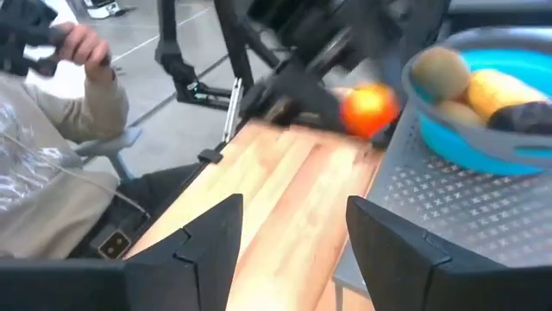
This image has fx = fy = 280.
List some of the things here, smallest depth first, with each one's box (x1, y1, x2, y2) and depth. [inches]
- dark purple eggplant: [487, 101, 552, 135]; 9.9 in
- gray perforated metal cart: [334, 105, 552, 298]; 10.1 in
- yellow fruit: [467, 69, 548, 122]; 11.7 in
- brown kiwi: [437, 101, 486, 127]; 11.8 in
- blue gray colander: [403, 28, 552, 175]; 13.1 in
- gray chair: [74, 127, 141, 180]; 37.0 in

